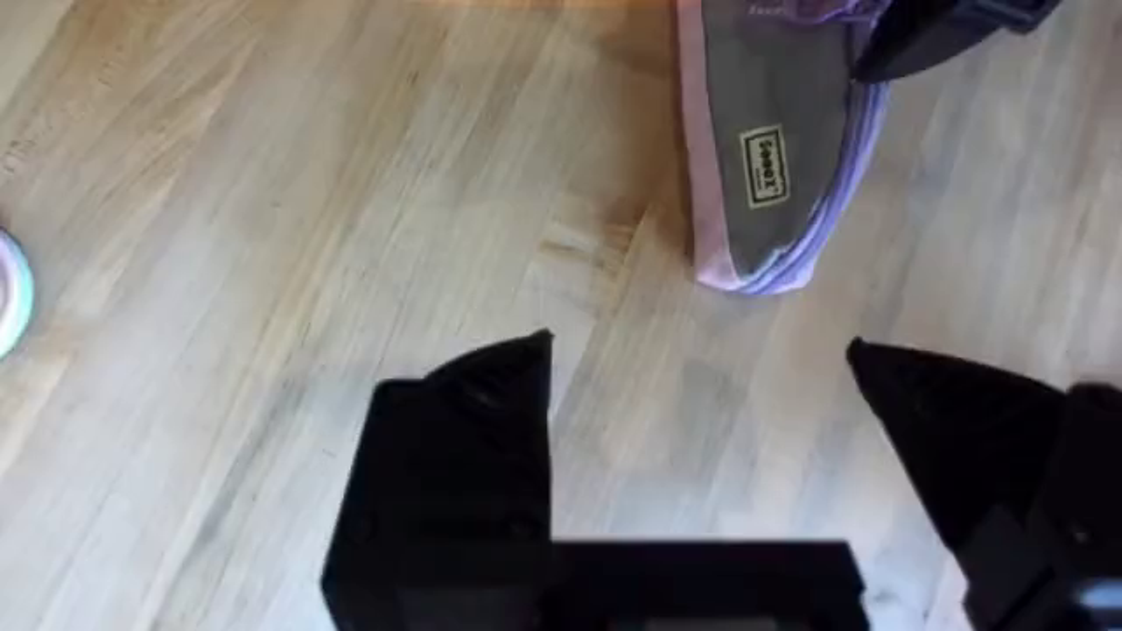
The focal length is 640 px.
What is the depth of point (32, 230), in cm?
31.8
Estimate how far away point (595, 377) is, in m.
0.344
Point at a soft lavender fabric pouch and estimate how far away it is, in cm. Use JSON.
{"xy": [781, 116], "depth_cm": 30.5}
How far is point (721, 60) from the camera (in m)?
0.330
